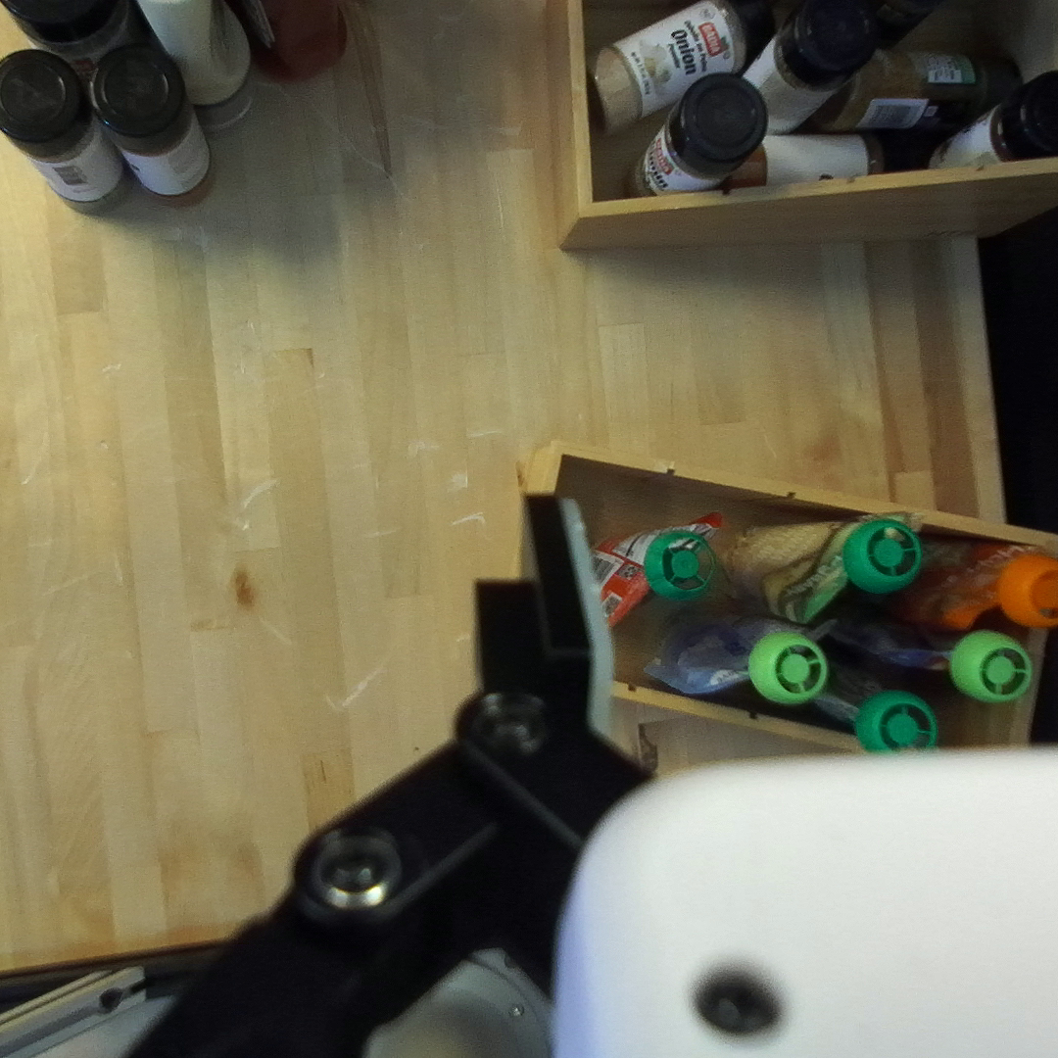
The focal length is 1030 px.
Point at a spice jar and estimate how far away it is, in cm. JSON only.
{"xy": [706, 141], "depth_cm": 49.7}
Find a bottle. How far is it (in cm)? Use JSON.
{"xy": [33, 97], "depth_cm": 47.8}
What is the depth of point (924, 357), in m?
0.626
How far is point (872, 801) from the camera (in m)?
0.087
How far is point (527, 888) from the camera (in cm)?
11.4
